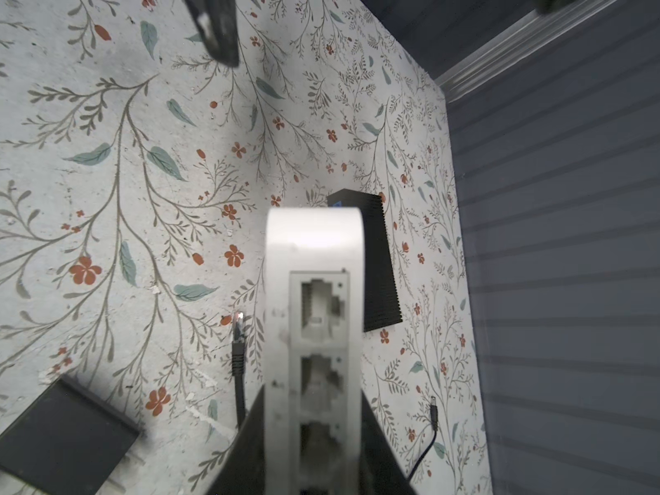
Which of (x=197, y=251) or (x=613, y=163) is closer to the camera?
(x=197, y=251)

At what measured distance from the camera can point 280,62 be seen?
30.7cm

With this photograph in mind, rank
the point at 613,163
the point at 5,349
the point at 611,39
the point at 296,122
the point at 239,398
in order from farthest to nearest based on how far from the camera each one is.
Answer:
the point at 611,39, the point at 613,163, the point at 296,122, the point at 239,398, the point at 5,349

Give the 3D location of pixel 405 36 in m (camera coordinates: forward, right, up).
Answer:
(0.558, 0.150, 0.398)

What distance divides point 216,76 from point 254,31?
0.280ft

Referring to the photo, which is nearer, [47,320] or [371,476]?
[371,476]

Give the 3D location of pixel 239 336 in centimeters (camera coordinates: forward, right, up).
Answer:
(20.6, -6.9, -6.2)

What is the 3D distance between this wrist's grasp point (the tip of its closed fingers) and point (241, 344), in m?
0.123

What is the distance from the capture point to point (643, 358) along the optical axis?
38.2cm

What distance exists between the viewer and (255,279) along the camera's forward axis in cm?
23.4

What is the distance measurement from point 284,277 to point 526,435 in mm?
558

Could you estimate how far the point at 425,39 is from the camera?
0.566 meters

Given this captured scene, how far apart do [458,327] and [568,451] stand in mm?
197

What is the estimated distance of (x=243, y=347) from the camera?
20.1 cm

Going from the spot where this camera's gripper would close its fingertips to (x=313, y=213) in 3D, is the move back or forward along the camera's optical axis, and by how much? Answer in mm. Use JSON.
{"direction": "back", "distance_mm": 29}

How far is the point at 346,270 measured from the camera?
6.3cm

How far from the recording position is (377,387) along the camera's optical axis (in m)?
0.309

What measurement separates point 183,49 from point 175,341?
0.229 m

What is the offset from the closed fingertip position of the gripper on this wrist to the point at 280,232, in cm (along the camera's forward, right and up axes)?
(-3.3, -0.4, 5.1)

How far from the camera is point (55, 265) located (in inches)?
5.95

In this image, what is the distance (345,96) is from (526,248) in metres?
0.390

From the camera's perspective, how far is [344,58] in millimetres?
396

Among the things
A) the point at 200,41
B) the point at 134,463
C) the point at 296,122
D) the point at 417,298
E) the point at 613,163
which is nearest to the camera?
the point at 134,463

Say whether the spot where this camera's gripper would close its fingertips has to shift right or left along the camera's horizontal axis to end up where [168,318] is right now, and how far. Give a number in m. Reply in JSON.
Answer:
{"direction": "left", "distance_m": 0.104}

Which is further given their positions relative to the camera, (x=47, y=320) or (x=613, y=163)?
(x=613, y=163)

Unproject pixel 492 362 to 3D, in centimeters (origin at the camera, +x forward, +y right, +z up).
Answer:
(50.2, 27.7, -18.4)

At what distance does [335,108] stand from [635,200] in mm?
438
